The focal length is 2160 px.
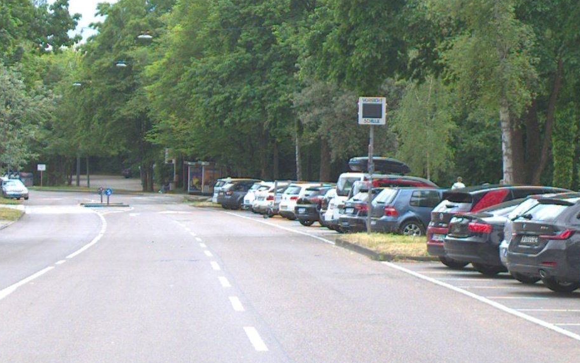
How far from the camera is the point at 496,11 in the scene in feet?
156

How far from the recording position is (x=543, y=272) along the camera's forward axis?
30.4m

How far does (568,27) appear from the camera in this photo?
184ft

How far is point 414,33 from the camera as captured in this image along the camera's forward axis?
55.8m

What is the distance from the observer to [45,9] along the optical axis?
2060 inches

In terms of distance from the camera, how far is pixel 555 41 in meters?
55.7

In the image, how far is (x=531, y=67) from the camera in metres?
47.4
